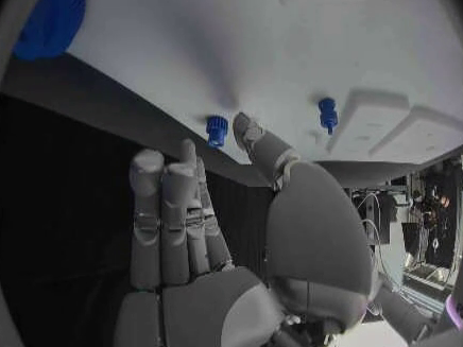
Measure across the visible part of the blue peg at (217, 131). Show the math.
Actual span ≈ 2.1 cm
Edge pixels: (206, 131), (227, 131)
Apparent span = 227 − 206 = 21 px
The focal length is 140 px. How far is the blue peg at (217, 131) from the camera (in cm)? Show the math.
Depth = focal length × actual span ÷ apparent span = 140 × 2.1 ÷ 21 = 14.0 cm
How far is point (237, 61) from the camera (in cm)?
7.4
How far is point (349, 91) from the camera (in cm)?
7.6
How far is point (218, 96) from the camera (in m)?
0.11
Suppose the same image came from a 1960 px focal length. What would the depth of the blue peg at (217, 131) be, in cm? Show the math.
Depth = focal length × actual span ÷ apparent span = 1960 × 2.1 ÷ 21 = 196.0 cm
